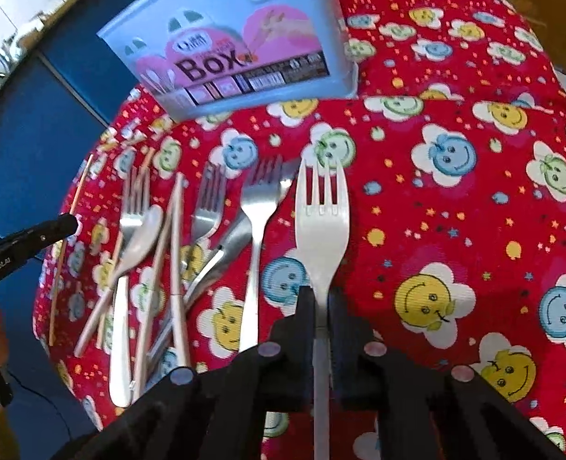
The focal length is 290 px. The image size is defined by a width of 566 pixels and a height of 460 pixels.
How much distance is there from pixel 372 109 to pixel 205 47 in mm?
128

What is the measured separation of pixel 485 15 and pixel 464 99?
16.9 centimetres

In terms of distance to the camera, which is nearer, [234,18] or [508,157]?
[508,157]

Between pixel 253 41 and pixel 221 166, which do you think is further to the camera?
pixel 221 166

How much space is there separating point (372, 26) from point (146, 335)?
353 millimetres

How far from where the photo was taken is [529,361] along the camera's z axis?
0.081 m

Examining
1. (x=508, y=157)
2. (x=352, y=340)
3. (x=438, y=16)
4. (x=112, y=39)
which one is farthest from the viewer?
(x=438, y=16)

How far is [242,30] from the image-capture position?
6.10 inches

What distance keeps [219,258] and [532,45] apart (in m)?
0.341

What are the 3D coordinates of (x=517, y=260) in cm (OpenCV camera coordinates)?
(11.3, 1.6, 10.3)

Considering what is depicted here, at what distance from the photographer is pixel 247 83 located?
0.201 metres

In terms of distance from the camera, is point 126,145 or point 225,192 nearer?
point 225,192

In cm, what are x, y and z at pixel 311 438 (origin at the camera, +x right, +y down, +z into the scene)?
(1.0, 10.3, 11.3)

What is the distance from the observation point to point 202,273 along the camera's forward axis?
0.568 feet

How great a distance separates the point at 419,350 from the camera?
0.110m

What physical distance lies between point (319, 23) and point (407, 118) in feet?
0.280

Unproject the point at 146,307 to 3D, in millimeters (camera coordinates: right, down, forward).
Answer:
(-96, 53, 176)

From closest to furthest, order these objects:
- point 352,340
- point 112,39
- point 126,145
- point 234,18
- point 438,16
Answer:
point 352,340 → point 234,18 → point 112,39 → point 438,16 → point 126,145

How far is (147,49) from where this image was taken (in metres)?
0.176

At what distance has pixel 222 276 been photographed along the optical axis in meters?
0.171

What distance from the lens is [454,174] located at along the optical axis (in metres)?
0.136

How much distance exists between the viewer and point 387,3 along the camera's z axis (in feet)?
0.799

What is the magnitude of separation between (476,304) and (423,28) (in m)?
0.270
